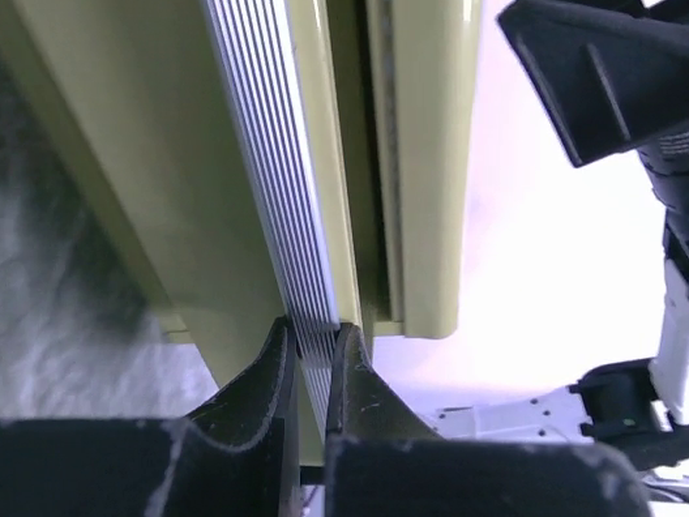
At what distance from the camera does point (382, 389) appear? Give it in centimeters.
Depth: 9.3 cm.
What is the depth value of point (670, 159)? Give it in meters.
0.275 m, roughly.
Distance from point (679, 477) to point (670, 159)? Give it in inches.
Roughly 29.2 in in a straight line.
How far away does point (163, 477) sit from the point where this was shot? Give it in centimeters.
Close to 3.1 cm.
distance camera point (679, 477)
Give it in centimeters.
Maybe 79.0 cm.
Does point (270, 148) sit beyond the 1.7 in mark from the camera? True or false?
True
